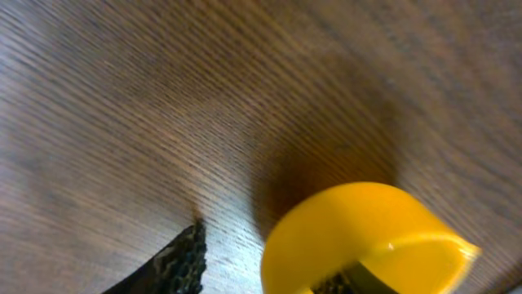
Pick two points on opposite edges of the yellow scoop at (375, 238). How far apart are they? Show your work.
Actual size ≈ 5.4 cm
Edges: (268, 238), (462, 238)
Apparent size = 462 - 268 = 194 px
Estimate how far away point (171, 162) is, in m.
0.085
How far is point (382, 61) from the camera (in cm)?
8.2
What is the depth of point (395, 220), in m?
0.067
